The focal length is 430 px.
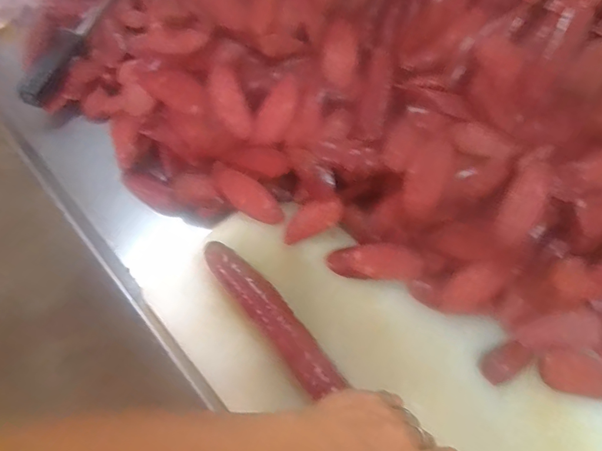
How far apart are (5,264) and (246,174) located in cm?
122.4

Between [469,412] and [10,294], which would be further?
[10,294]

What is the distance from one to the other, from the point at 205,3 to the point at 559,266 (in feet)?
1.58

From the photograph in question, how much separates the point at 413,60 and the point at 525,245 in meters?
0.22

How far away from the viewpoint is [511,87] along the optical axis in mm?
402

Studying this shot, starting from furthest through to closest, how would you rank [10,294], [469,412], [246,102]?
[10,294]
[246,102]
[469,412]

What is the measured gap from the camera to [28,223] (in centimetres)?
139.5

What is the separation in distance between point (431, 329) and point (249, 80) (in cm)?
32.9

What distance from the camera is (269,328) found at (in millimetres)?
390

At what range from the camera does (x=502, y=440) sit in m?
0.37

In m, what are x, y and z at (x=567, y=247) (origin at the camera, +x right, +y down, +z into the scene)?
(0.259, 0.021, 0.407)

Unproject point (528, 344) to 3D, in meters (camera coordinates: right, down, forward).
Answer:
(0.221, 0.116, 0.410)

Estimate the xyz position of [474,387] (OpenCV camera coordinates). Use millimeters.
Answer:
(162, 150, 394)

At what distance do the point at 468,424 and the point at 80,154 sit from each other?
56.3cm

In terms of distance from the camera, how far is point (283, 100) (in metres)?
0.47

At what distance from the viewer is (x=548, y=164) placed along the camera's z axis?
40.2cm

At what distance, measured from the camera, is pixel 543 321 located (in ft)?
1.35

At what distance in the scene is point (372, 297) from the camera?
0.43 m

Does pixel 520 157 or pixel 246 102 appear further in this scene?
pixel 246 102

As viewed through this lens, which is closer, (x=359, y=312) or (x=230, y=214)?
(x=359, y=312)

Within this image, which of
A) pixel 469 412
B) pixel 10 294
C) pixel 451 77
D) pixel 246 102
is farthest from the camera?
pixel 10 294

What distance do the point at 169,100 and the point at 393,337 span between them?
0.37 m

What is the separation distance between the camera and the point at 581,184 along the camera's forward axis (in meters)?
0.39
